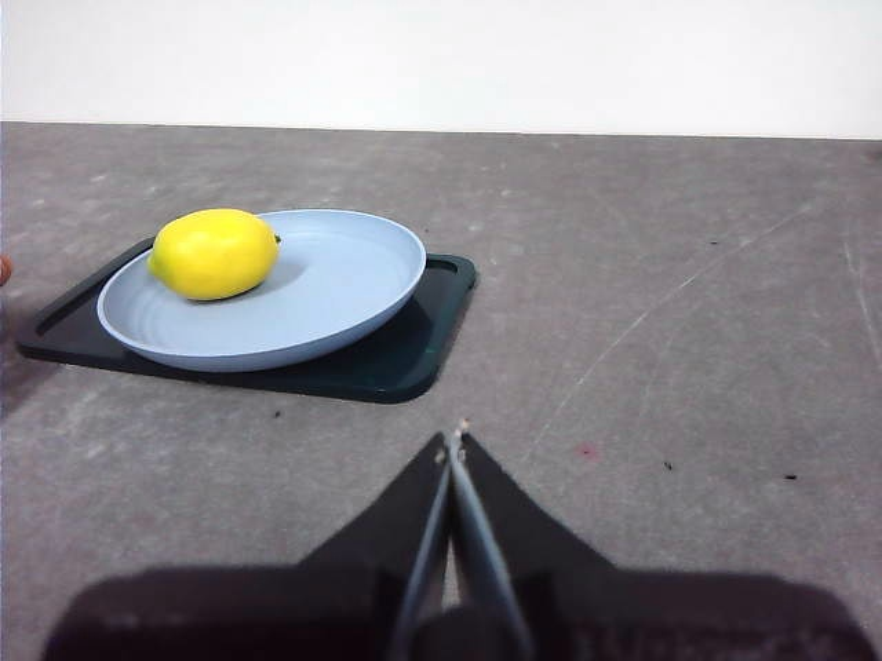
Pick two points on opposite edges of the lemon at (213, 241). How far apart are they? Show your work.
Real size ≈ 5.7 cm
Opposite edges: (213, 210), (213, 299)
Size in pixels = 299 - 210 = 89 px
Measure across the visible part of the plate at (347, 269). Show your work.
Real size ≈ 18.7 cm
Opposite edges: (121, 341), (420, 241)
Size in pixels = √((420 - 121)² + (341 - 241)²) = 315 px
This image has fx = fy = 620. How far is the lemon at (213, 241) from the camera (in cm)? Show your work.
Depth = focal length × real size / size in pixels = 620 × 5.7 / 89 = 39.7 cm
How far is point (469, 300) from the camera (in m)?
0.421
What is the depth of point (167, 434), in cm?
31.8
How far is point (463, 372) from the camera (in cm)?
35.4
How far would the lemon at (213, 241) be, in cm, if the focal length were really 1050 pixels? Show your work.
Depth = focal length × real size / size in pixels = 1050 × 5.7 / 89 = 67.2 cm
